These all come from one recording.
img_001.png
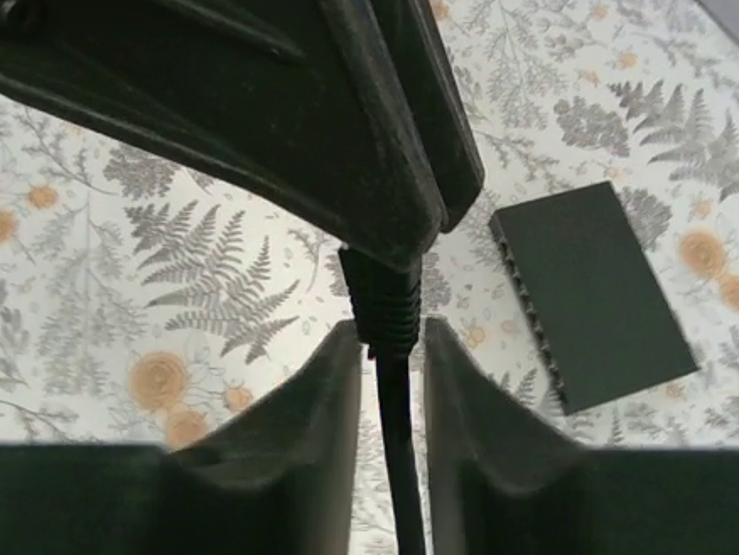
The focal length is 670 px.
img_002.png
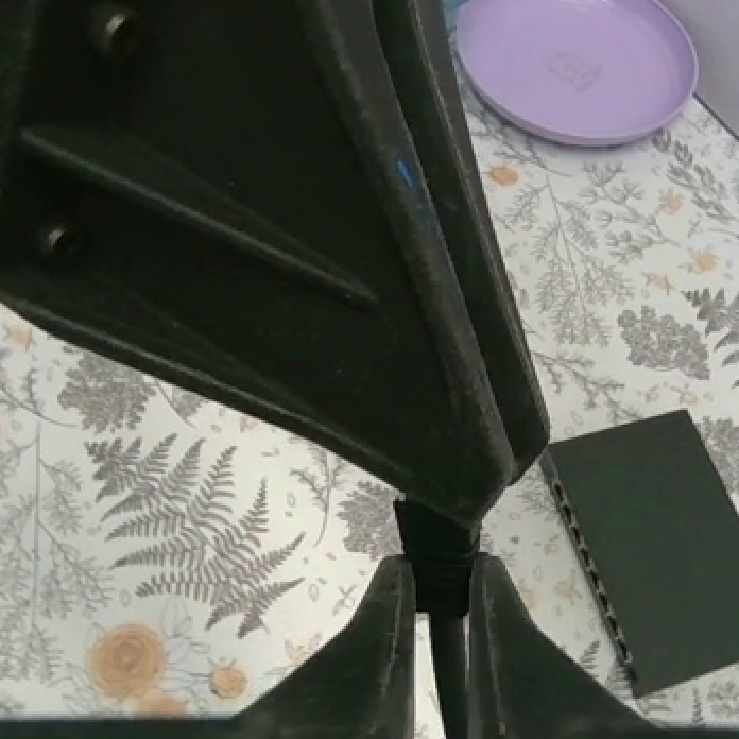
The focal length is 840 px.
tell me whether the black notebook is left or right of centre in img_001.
right
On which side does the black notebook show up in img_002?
right
